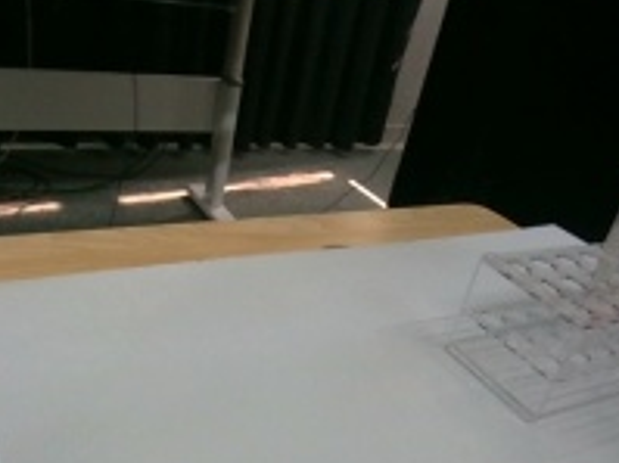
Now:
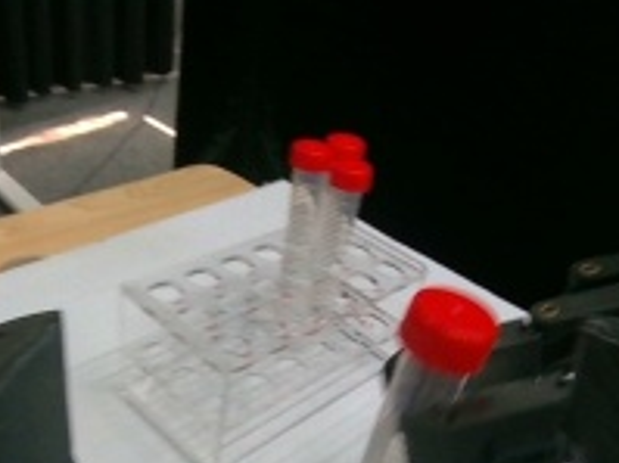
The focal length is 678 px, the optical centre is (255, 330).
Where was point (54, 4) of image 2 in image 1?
[289, 71]
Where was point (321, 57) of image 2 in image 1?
[557, 140]
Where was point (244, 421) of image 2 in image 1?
[550, 390]
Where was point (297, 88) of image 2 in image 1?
[523, 166]
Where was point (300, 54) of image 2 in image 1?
[534, 135]
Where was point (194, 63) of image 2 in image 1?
[423, 133]
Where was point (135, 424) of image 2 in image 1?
[461, 372]
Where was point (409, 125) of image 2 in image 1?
out of view
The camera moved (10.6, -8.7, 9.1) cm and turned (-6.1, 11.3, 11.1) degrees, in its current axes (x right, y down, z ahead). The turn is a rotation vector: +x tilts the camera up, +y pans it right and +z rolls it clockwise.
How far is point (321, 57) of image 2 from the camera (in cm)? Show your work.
Same point in image 1: (557, 140)
Lens distortion: small
Without the rotation = (557, 140) rotated by (6.1, -11.3, -11.1) degrees = (370, 32)
Parallax in x = 370 - 321 = 49 px
Pixels from centre = 370 - 255 = 115 px
Depth = (focal length * move right - pixels from centre * move ahead) / parallax = (678 * 10.6 - 115 * 9.1) / 49 = (7186.8 - 1046.5) / 49 = 6140.3 / 49 = 125.3 cm
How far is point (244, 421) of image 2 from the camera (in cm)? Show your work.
Same point in image 1: (550, 390)
Lens distortion: small
Without the rotation = (550, 390) rotated by (6.1, -11.3, -11.1) degrees = (401, 275)
Parallax in x = 401 - 244 = 157 px
Pixels from centre = 401 - 255 = 146 px
Depth = (focal length * move right - pixels from centre * move ahead) / parallax = (678 * 10.6 - 146 * 9.1) / 157 = (7186.8 - 1328.6) / 157 = 5858.2 / 157 = 37.3 cm
